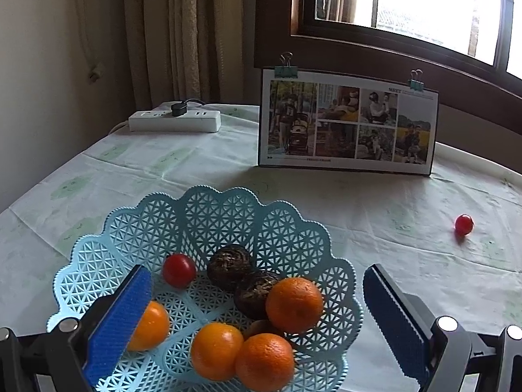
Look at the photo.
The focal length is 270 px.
Input: Which would you need a smaller bag to carry, the red tomato seen at (x=178, y=269) or the clipped photo board seen at (x=318, y=121)?
Output: The red tomato.
Input: If held right in front of the wrist camera, which would block more of the view, the red tomato seen at (x=178, y=269) or the clipped photo board seen at (x=318, y=121)?
Output: The clipped photo board.
Input: Adding atmospheric haze in post, where far objects fade toward gray, which of the white power strip or the red tomato seen at (x=178, y=269) would keep more of its original color?
Output: The red tomato.
Input: Suppose the red tomato seen at (x=178, y=269) and the white power strip were aligned directly in front of the lens, one behind the other. Which would hide the other, the red tomato seen at (x=178, y=269) or the white power strip?
Output: The red tomato.
Input: In photo terms, if a rope tied to the white power strip is pulled leftwards, does the white power strip move away from the centre or toward the centre?
Output: Away from the centre.
